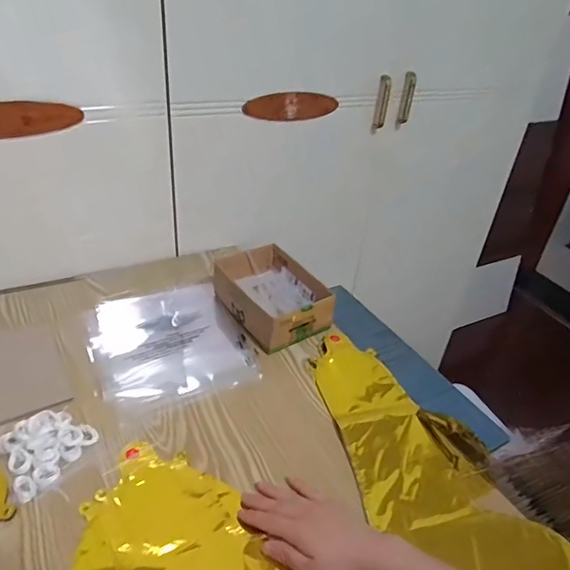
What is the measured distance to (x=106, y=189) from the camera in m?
0.840

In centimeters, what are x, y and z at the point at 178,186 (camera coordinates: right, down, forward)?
(-19.8, -18.2, 87.4)

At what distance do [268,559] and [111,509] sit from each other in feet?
0.570

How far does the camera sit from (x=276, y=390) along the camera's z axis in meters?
0.666

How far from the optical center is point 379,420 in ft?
2.055

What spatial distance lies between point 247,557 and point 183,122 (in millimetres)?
660

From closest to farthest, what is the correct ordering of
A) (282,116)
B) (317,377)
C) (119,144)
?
1. (317,377)
2. (119,144)
3. (282,116)

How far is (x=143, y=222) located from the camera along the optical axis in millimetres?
891

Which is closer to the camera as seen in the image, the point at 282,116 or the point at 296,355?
the point at 296,355

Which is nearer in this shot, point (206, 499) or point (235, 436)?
point (206, 499)

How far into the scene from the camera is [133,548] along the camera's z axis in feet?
1.534

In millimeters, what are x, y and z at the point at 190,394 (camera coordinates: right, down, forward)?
(-128, 149, 644)

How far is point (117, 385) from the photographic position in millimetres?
643

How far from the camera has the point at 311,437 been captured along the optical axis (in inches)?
23.92

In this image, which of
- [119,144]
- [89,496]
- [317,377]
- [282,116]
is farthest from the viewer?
[282,116]

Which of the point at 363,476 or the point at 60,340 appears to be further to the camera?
the point at 60,340

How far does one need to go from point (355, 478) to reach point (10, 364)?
0.494 metres

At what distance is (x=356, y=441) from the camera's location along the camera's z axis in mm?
602

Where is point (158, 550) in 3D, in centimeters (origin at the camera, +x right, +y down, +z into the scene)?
(-12.5, 26.3, 46.8)

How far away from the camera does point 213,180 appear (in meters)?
0.903

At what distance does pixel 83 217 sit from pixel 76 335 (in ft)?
0.781

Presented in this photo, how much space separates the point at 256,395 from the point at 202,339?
0.441 ft

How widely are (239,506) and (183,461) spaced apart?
86 millimetres
